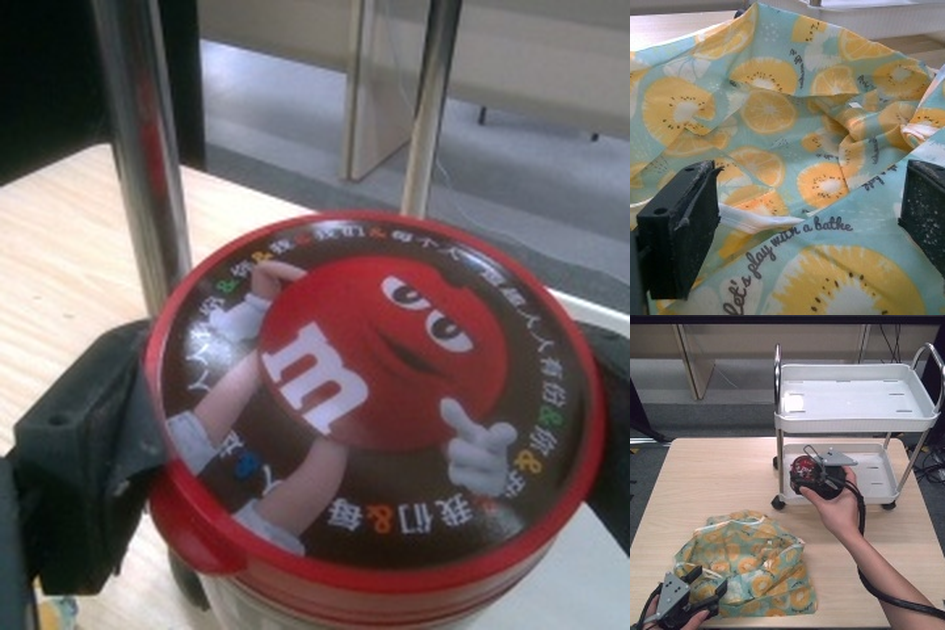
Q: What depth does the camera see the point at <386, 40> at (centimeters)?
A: 156.7 cm
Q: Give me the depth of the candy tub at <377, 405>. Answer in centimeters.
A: 7.7 cm
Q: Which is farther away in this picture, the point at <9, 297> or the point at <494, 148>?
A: The point at <494, 148>
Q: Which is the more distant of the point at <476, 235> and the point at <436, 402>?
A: The point at <476, 235>
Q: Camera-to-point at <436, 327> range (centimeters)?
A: 8.6 cm
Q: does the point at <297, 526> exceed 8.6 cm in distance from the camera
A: No
